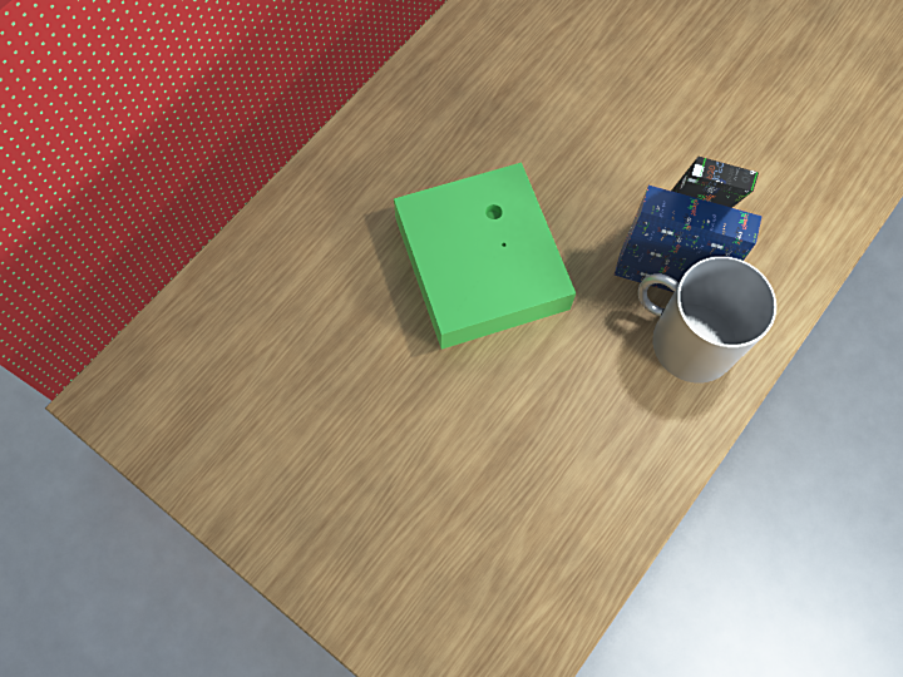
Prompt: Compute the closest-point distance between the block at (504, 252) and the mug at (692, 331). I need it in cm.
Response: 7 centimeters

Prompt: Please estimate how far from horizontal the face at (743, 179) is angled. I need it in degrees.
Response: 20°

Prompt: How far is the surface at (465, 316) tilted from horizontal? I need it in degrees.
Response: 0°

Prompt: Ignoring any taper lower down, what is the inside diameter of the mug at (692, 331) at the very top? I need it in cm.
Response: 10 centimeters

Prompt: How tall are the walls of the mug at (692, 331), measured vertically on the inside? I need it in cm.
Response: 12 centimeters

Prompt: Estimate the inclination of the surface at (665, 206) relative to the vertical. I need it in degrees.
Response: 90°

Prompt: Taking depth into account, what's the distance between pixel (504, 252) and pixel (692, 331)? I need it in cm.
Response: 23 centimeters

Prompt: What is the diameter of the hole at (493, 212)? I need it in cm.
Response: 2 centimeters

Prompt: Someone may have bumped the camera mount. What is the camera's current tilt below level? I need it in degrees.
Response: 69°

